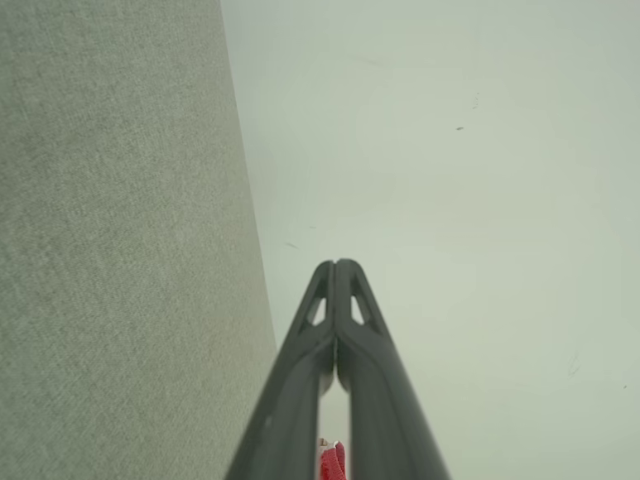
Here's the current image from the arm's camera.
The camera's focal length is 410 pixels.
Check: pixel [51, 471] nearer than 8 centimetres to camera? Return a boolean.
False
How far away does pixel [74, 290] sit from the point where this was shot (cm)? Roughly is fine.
Close to 19 centimetres.
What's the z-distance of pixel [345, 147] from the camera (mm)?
576 millimetres.
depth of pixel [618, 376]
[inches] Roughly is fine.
Its depth is about 24 inches.
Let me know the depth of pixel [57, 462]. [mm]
Pixel [57, 462] sits about 172 millimetres away.
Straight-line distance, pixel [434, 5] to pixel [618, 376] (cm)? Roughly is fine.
~63 centimetres
